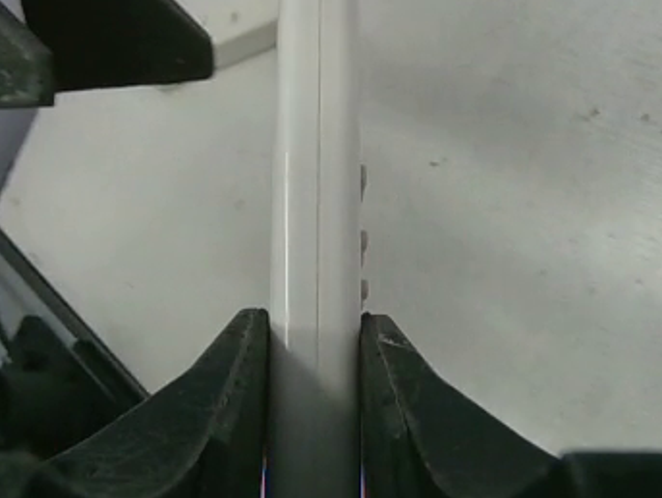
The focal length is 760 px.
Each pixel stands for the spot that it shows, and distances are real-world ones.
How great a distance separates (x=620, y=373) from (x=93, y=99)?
0.470 metres

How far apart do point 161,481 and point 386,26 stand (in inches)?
15.79

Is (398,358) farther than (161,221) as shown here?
No

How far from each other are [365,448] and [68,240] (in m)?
0.515

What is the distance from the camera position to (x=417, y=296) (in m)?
0.387

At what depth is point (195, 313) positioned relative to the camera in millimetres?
487

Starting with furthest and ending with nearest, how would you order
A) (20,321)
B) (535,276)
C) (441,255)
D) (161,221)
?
(20,321) → (161,221) → (441,255) → (535,276)

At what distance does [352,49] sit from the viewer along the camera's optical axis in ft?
0.491

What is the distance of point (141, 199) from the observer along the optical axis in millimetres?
548

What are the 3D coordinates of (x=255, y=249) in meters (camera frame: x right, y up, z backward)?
(-0.046, 0.000, -0.466)

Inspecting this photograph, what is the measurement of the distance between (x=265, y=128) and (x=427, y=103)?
0.393 feet

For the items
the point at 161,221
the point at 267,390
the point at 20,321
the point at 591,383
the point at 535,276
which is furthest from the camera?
the point at 20,321

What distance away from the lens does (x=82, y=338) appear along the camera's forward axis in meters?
0.550

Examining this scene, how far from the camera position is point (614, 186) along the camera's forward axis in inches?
13.18

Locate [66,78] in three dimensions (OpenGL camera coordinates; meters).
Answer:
(-0.086, 0.056, -0.246)

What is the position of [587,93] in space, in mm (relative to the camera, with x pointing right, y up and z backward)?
(119, 72, -352)

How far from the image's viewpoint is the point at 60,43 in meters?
0.244

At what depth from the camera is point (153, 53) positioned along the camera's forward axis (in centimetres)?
22.9

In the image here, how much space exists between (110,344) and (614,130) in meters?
0.363

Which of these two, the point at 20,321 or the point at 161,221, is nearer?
the point at 161,221

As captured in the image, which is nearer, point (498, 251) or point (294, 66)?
point (294, 66)

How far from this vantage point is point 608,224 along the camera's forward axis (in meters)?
0.333

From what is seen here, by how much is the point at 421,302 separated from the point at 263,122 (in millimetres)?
172
